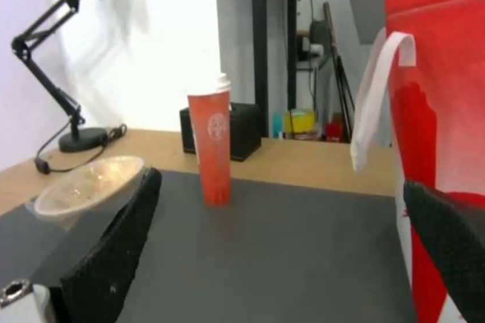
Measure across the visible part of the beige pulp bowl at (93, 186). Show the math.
Real size ≈ 20.3 cm
Opposite edges: (38, 216), (143, 160)
Size in the image = √((143 − 38)² + (216 − 160)²) = 119 px
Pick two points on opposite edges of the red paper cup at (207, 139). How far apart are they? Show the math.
Real size ≈ 6.7 cm
Opposite edges: (194, 139), (230, 139)
Size in the image = 230 − 194 = 36 px
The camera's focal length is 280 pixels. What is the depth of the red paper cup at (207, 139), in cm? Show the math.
Depth = focal length × real size / size in the image = 280 × 6.7 / 36 = 52.1 cm
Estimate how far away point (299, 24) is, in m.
2.60
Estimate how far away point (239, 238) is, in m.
0.48
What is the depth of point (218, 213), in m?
0.54
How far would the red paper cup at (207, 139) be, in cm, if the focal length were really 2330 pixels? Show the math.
Depth = focal length × real size / size in the image = 2330 × 6.7 / 36 = 433.6 cm
